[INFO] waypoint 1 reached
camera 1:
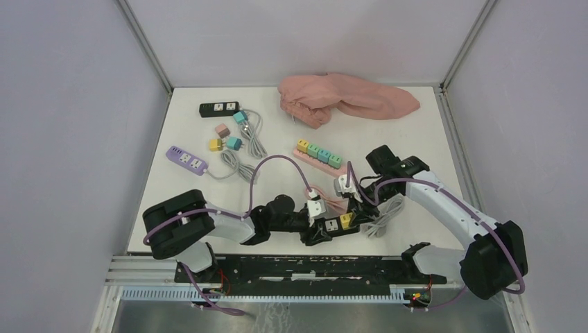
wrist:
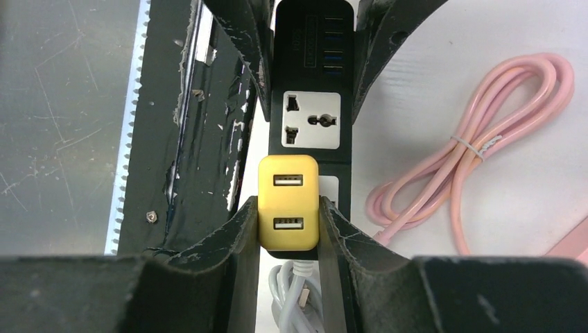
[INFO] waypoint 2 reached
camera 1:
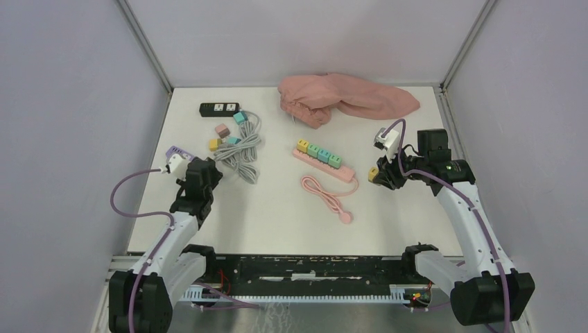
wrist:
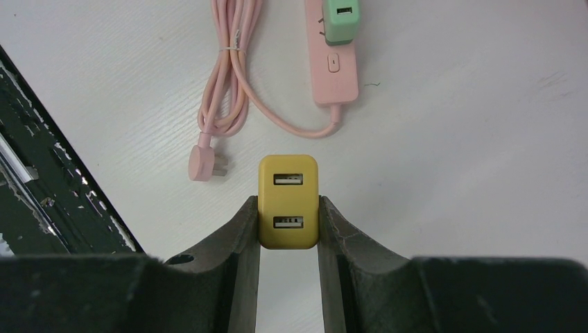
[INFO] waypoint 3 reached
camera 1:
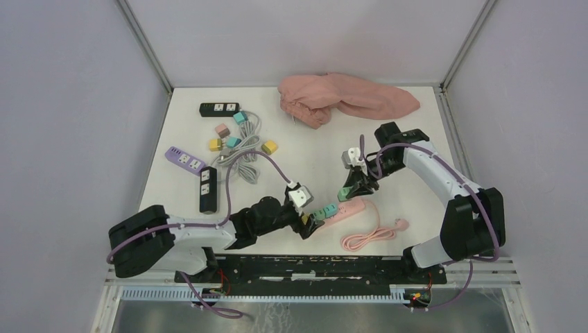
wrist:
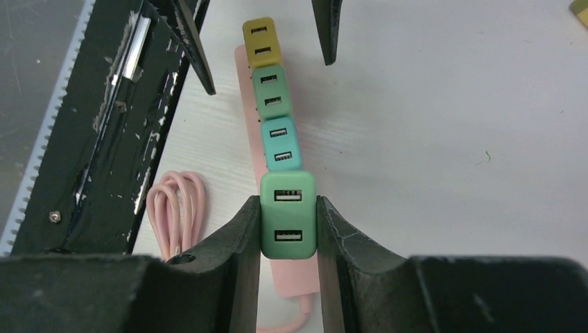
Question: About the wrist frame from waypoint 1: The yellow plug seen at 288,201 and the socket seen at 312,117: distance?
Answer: They're about 68 mm apart.

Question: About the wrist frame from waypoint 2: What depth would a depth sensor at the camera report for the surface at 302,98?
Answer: It's roughly 318 mm from the lens.

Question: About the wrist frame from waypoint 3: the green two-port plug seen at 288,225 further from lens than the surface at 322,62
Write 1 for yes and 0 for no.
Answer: 0

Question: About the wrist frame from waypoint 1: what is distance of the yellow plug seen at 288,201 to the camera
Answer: 126 mm.

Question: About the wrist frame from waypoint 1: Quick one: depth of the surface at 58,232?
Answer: It's roughly 314 mm from the lens.

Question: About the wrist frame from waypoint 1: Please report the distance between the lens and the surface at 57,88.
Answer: 310 mm.

